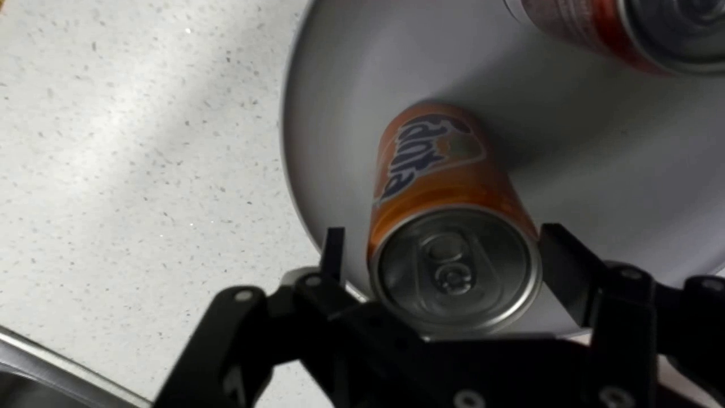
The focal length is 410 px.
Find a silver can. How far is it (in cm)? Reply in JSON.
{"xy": [456, 261], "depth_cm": 14.0}
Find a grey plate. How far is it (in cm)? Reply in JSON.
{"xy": [608, 137], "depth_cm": 21.4}
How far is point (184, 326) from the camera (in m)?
0.294
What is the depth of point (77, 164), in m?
0.234
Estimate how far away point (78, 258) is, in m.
0.267
